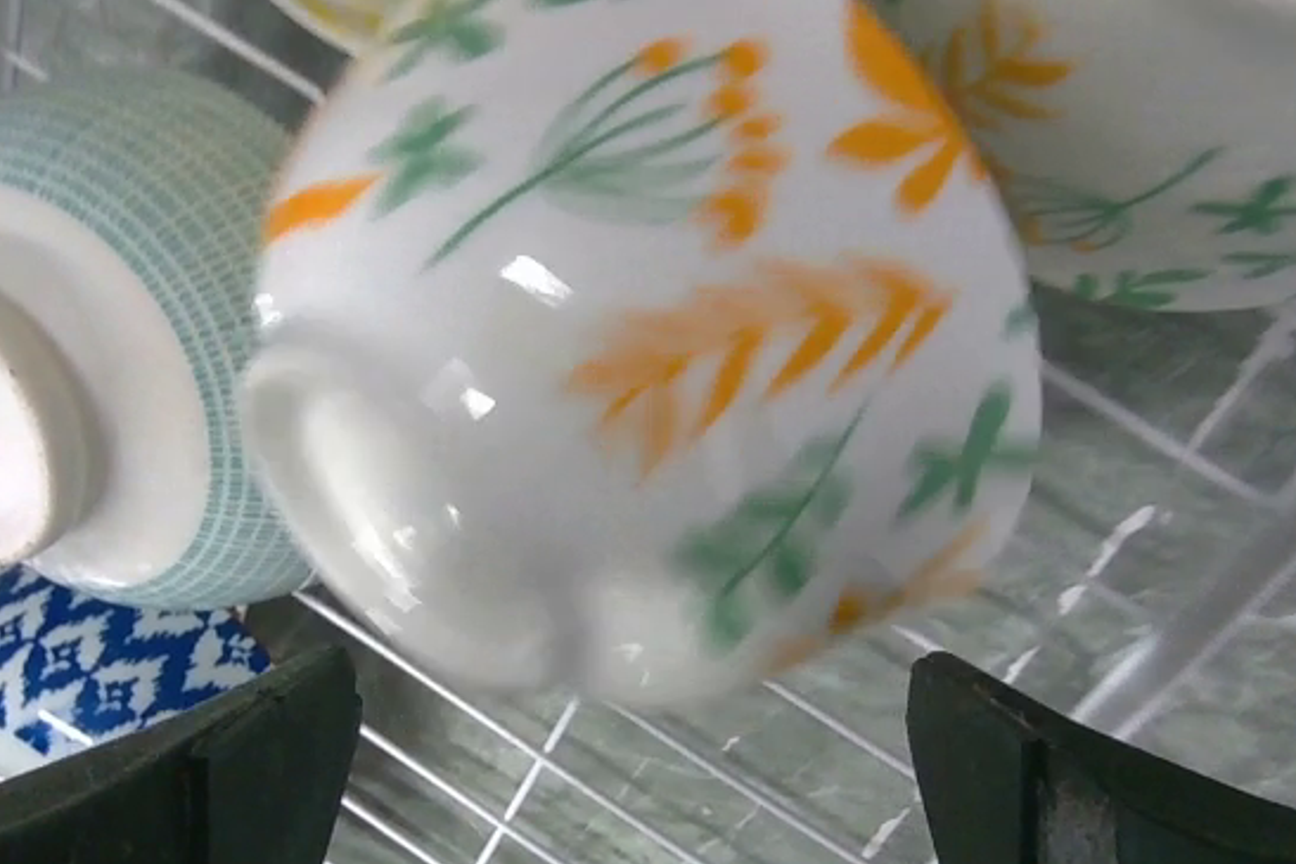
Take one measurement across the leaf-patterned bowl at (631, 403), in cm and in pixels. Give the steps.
True size ≈ 9.2 cm
Opposite edges: (264, 347), (1036, 347)
Size in pixels = 1036 - 264 = 772 px
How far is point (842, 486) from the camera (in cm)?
10.9
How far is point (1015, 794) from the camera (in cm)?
10.5
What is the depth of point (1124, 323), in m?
0.19
